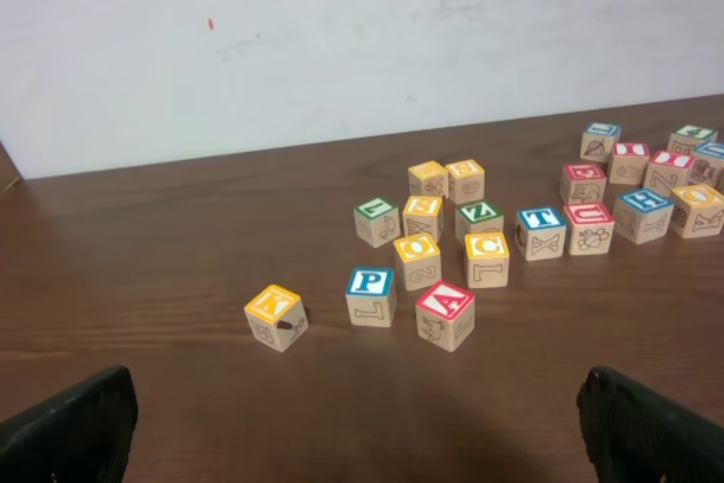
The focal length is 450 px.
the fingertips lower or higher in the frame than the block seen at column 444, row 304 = lower
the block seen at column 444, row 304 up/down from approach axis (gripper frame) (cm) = 9.9 down
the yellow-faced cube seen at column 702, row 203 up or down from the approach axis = down
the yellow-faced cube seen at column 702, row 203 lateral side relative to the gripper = right
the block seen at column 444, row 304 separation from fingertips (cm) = 20.8
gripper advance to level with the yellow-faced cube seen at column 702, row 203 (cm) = 24.7
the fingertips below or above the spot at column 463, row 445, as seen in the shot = above
